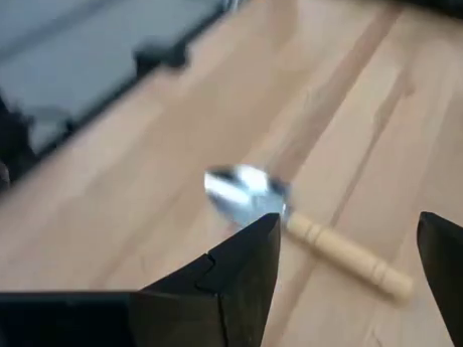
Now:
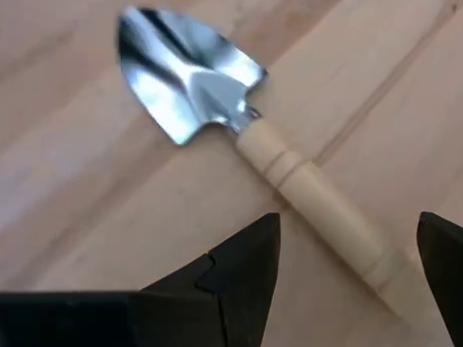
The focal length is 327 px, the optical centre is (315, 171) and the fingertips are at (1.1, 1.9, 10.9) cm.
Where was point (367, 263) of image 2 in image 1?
[370, 268]
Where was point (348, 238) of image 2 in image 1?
[357, 260]
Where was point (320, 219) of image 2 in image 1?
[340, 256]
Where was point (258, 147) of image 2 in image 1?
[297, 225]
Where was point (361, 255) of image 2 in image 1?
[366, 267]
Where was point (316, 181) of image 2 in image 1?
[333, 235]
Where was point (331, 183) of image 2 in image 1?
[341, 235]
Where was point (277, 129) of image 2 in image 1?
[305, 214]
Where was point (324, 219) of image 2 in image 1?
[342, 255]
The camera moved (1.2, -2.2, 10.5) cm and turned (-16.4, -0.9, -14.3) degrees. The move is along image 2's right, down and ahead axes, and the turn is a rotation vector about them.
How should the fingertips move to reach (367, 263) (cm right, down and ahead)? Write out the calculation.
Match in image 1: (370, 268)
Lens distortion: small
Corrected for the turn = (370, 268) rotated by (16.4, 0.9, 14.3) degrees = (359, 183)
Shift in y = 183 - 263 = -80 px
Pixels from centre = 183 - 171 = 12 px
Depth = (focal length * move down - pixels from centre * move ahead) / shift = (327 * (-2.2) - 12 * 10.5) / (-80) = (-719.4 - 126) / (-80) = -845.4 / (-80) = 10.6 cm
Right of the camera = (x - centre x) * depth / focal length = (367 - 315) * 10.6 / 327 = 1.7 cm
Down from the camera = (y - centre y) * depth / focal length = (263 - 171) * 10.6 / 327 = 3.0 cm
Offset = (right, down, depth) - fingertips = (1.7, 3.0, 10.6) - (1.1, 1.9, 10.9) = (0.6, 1.1, -0.3) cm
Would the fingertips close on that exact spot? yes
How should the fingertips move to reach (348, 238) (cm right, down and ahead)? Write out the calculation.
Match in image 1: (357, 260)
Lens distortion: small
Corrected for the turn = (357, 260) rotated by (16.4, 0.9, 14.3) degrees = (349, 173)
Shift in y = 173 - 238 = -65 px
Pixels from centre = 173 - 171 = 2 px
Depth = (focal length * move down - pixels from centre * move ahead) / shift = (327 * (-2.2) - 2 * 10.5) / (-65) = (-719.4 - 21) / (-65) = -740.4 / (-65) = 11.4 cm
Right of the camera = (x - centre x) * depth / focal length = (348 - 315) * 11.4 / 327 = 1.2 cm
Down from the camera = (y - centre y) * depth / focal length = (238 - 171) * 11.4 / 327 = 2.3 cm
Offset = (right, down, depth) - fingertips = (1.2, 2.3, 11.4) - (1.1, 1.9, 10.9) = (0.1, 0.4, 0.5) cm
Would the fingertips close on that exact spot? yes
